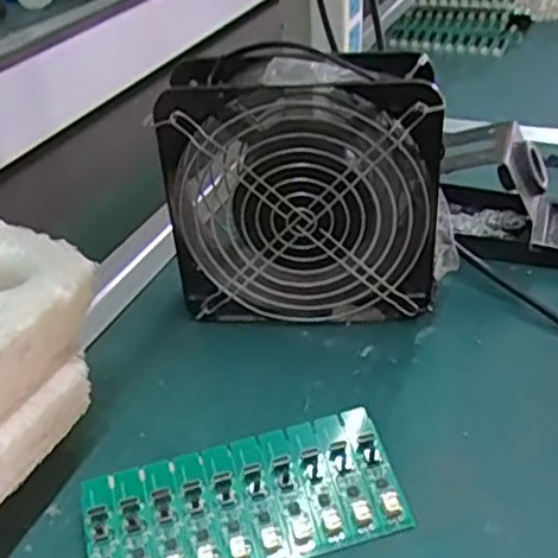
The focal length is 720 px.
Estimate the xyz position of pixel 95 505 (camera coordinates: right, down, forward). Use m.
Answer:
(-0.082, 0.101, 0.323)

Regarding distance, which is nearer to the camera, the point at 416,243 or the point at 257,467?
the point at 257,467

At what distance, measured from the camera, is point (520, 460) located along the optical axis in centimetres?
35.1

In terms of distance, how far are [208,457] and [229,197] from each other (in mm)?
140

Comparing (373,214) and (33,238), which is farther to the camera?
(373,214)

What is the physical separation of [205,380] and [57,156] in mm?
389

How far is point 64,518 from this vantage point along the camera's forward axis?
33.8 cm

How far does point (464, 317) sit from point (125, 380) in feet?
0.680

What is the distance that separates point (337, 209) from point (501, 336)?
0.127 meters

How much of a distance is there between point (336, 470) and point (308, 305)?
126mm

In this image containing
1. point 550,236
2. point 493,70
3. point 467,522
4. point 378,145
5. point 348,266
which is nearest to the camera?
point 467,522

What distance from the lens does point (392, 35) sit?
0.905m

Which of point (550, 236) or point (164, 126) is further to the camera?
point (550, 236)

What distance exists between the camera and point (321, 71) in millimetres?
368

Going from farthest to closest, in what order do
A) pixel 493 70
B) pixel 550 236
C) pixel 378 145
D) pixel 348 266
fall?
1. pixel 493 70
2. pixel 550 236
3. pixel 348 266
4. pixel 378 145

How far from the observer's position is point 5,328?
29.5cm

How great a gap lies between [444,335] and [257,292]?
11.5cm

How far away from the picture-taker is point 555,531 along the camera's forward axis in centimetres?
31.7

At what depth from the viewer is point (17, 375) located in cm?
30.9

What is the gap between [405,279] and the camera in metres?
0.421

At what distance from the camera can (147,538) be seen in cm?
31.5

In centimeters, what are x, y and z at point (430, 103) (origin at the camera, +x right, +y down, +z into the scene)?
(7.6, -8.8, 35.9)

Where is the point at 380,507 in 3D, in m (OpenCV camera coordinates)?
(0.046, 0.103, 0.322)
